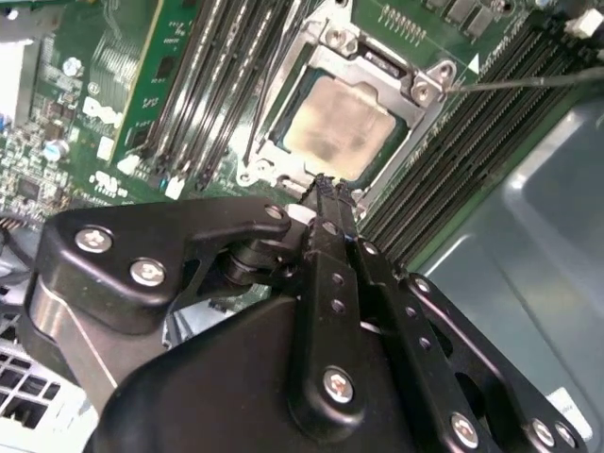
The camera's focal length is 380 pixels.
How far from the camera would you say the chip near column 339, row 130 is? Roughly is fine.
18 cm

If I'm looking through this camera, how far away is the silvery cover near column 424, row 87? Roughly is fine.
17 cm

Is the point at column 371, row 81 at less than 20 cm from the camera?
yes

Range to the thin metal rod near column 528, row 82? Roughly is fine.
16 cm

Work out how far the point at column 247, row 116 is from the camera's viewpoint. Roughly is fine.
18 cm

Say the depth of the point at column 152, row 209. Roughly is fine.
9 cm

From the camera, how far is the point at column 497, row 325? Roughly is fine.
16 cm

